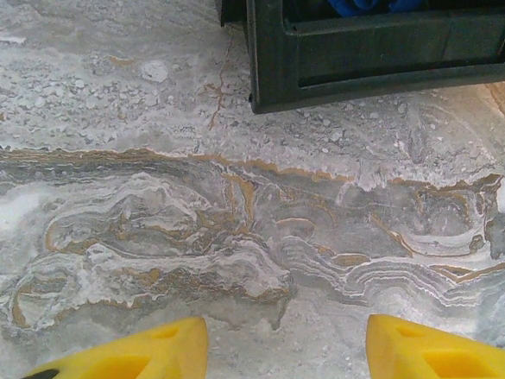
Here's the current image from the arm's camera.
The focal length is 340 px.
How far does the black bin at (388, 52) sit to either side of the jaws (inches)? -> Approximately 1.5 in to the right.
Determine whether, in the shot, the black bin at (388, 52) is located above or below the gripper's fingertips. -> The black bin at (388, 52) appears above the gripper's fingertips in the shot.
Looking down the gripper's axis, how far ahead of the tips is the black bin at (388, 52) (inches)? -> Still 2.6 in.
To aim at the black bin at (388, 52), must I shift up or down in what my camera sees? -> Nudge it up.
